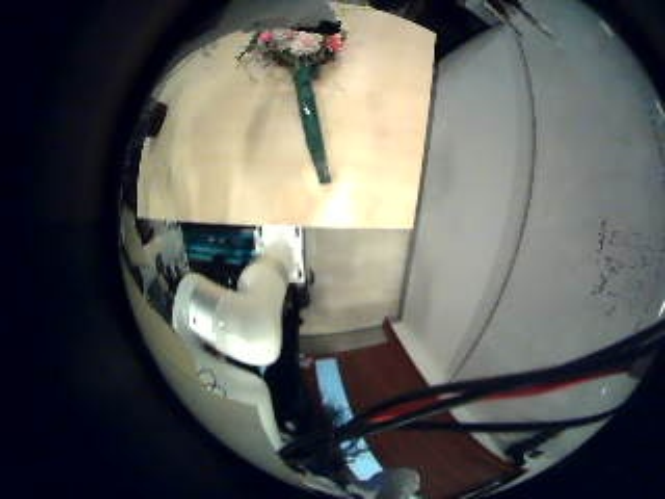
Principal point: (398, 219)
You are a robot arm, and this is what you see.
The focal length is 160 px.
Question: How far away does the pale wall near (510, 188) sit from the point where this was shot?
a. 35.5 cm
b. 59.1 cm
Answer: b

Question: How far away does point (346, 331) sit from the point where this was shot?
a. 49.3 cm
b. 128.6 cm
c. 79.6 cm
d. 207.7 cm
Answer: b

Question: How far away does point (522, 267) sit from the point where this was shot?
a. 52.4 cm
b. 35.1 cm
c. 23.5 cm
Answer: a

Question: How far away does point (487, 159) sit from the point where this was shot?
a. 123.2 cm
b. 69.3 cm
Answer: b

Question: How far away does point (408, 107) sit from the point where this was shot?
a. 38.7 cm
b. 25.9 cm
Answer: a

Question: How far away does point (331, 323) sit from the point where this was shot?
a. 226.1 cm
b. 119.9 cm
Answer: b

